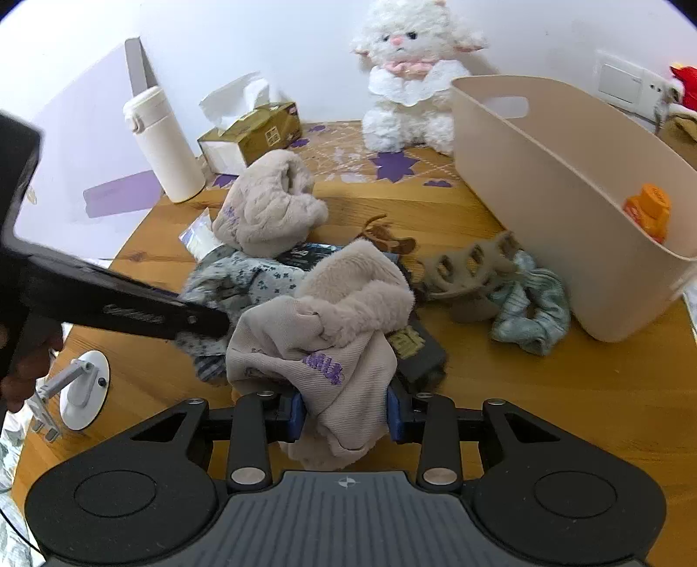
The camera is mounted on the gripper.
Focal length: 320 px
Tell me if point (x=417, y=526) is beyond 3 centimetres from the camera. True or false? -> True.
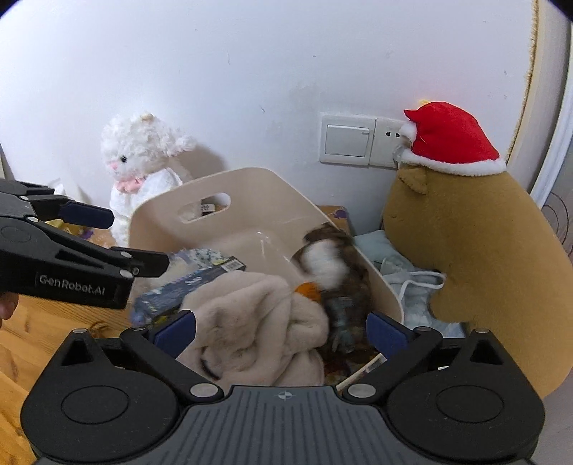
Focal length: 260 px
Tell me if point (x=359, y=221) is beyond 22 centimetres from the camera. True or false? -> True.
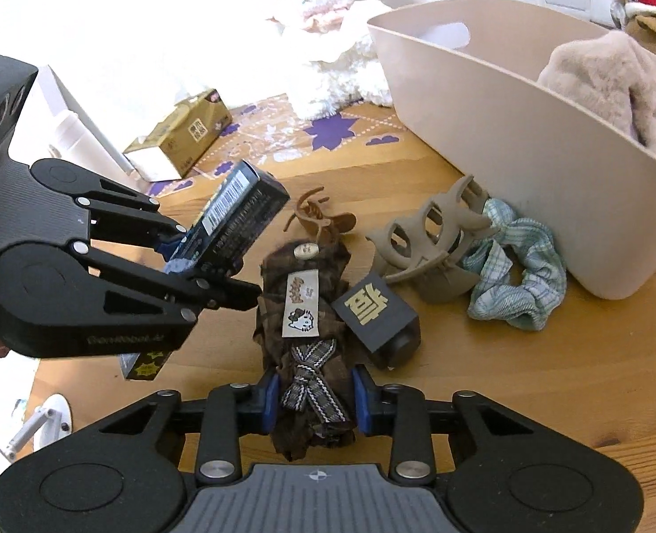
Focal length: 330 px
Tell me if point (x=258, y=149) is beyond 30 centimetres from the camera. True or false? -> True.
